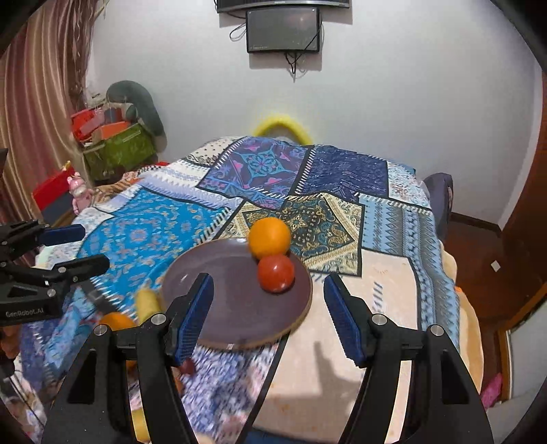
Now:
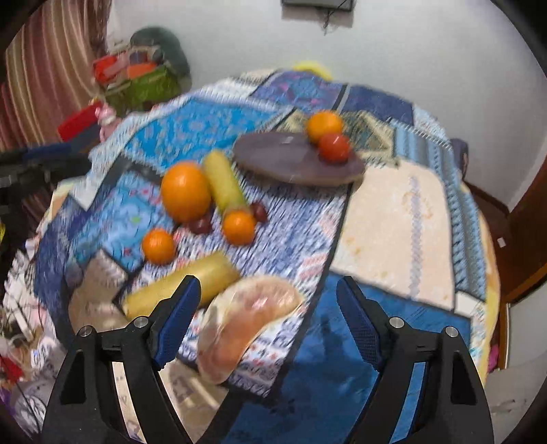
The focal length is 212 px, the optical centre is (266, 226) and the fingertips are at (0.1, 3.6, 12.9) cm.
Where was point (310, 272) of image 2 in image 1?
[231, 429]
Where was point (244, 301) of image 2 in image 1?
out of view
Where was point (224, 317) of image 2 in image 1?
out of view
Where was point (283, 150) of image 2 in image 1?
[216, 276]
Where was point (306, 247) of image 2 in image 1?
[229, 405]
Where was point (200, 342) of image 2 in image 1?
out of view
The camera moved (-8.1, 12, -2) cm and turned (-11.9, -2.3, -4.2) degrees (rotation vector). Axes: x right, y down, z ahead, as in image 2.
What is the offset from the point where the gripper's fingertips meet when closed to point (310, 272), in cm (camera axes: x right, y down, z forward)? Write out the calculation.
In image 1: (231, 429)
Lens distortion: too large to triangulate
Estimated depth ≈ 19.1 cm
Right of the camera ≈ 4.1 cm
Down from the camera ≈ 4.3 cm
Offset = (right, down, depth) - fingertips = (4.1, 4.3, 19.1) - (0.1, 3.6, 12.9) = (4.0, 0.7, 6.2) cm
Is that point where the fingertips would close? no
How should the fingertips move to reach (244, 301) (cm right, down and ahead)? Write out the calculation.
In image 1: out of view, so can't triangulate
Estimated depth ≈ 15.8 cm
Right of the camera ≈ -1.7 cm
Down from the camera ≈ 5.8 cm
Offset = (right, down, depth) - fingertips = (-1.7, 5.8, 15.8) - (0.1, 3.6, 12.9) = (-1.8, 2.2, 2.9) cm
Is that point where the fingertips would close? no
